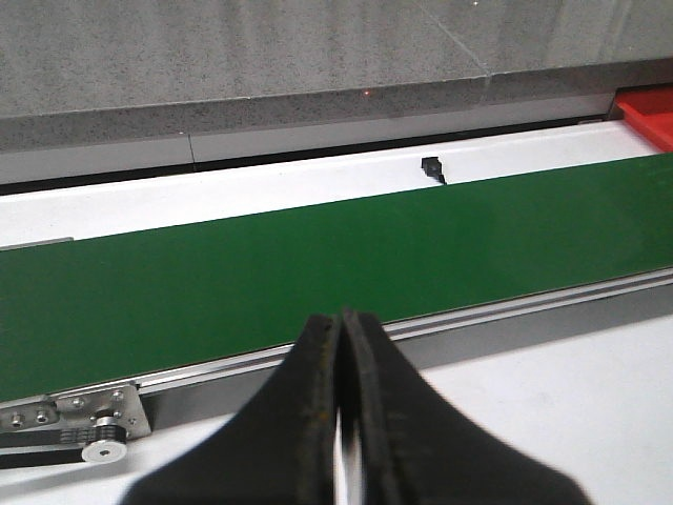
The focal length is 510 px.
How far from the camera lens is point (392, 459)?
6.5cm

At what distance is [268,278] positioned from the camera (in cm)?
41.5

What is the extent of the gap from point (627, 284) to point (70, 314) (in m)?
0.44

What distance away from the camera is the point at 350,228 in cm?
46.2

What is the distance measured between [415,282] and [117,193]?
381 mm

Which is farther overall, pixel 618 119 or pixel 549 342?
pixel 618 119

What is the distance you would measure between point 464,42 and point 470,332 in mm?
438

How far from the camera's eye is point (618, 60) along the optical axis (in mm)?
682

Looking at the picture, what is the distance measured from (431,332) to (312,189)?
27.1 cm

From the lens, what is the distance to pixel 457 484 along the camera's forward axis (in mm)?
59

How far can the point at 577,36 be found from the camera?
0.74 meters

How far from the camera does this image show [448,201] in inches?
19.38

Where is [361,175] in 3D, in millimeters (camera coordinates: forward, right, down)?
(644, 30, -68)

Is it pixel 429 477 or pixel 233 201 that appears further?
pixel 233 201

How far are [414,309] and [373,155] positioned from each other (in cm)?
32.7

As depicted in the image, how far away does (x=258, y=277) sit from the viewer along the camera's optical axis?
0.42 meters

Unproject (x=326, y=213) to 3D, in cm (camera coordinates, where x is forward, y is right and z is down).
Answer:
(47.6, -1.0, -1.5)

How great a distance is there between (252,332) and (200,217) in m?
0.24

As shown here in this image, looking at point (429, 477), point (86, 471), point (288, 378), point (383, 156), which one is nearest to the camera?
point (429, 477)

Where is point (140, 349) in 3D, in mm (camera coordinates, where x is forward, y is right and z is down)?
(362, -138, 84)

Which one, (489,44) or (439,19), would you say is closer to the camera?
(489,44)

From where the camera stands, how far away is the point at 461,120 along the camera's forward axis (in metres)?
0.70

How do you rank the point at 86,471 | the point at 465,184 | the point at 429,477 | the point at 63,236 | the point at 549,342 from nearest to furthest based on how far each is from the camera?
the point at 429,477, the point at 86,471, the point at 549,342, the point at 465,184, the point at 63,236
